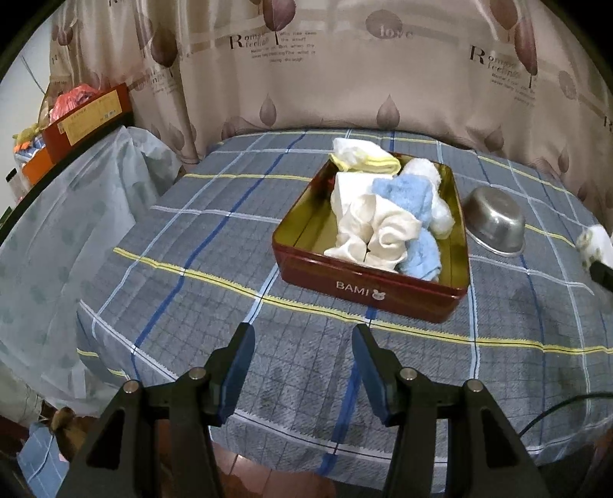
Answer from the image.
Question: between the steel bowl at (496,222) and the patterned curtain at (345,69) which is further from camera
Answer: The patterned curtain

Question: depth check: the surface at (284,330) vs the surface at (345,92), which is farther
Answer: The surface at (345,92)

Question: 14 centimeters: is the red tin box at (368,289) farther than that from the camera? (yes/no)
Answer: Yes

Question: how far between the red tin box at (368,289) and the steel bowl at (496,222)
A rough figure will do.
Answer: 21 centimeters

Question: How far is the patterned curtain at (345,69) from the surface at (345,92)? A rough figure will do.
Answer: 6 centimeters

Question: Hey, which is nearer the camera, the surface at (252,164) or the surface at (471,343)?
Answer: The surface at (471,343)

